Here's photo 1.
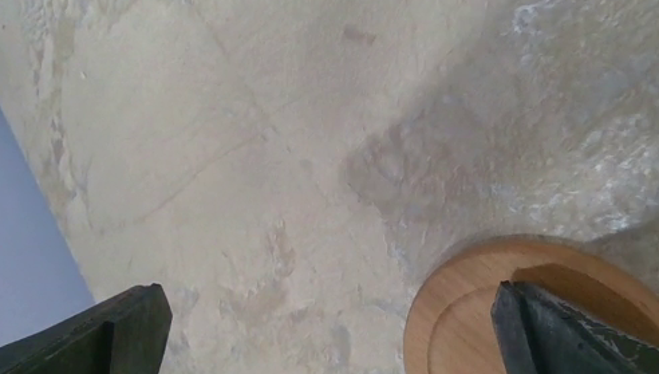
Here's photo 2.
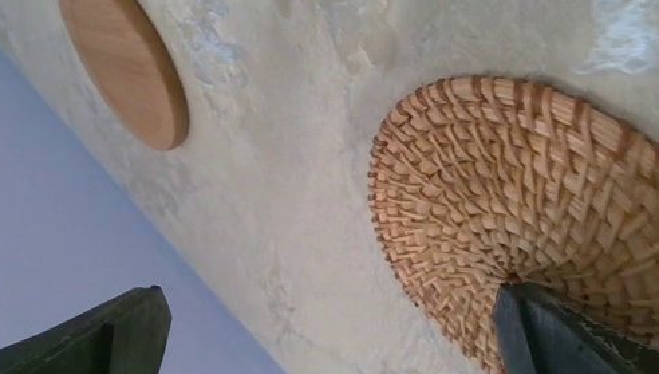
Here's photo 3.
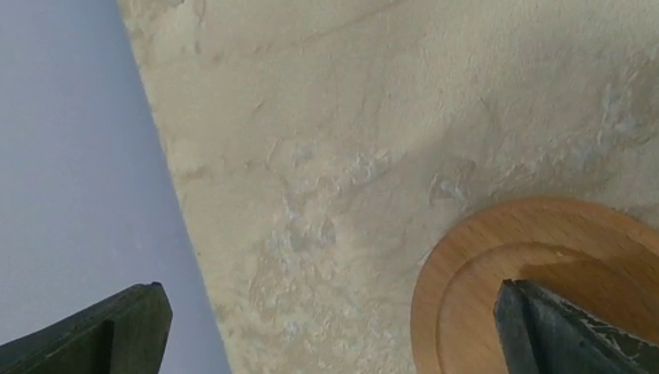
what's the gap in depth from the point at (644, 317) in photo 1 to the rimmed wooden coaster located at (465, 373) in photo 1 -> around 41 millimeters
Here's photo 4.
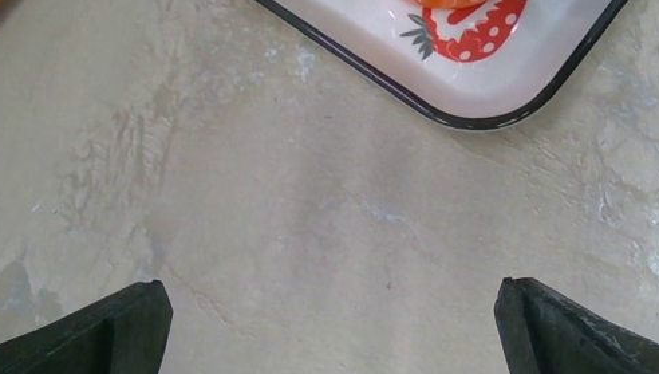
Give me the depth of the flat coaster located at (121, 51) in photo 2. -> around 256 millimeters
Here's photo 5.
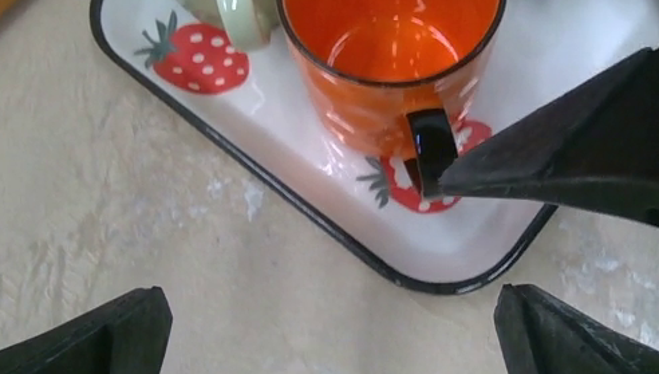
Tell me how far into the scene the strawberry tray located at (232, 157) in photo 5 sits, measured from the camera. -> around 280 millimeters
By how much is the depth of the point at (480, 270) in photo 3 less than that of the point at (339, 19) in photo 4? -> 154 millimeters
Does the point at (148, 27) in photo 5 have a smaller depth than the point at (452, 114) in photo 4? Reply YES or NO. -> NO
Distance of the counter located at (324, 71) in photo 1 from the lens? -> around 183 millimeters
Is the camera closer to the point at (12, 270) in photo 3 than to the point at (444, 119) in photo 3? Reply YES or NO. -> NO
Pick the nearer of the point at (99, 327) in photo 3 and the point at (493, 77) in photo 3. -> the point at (99, 327) in photo 3
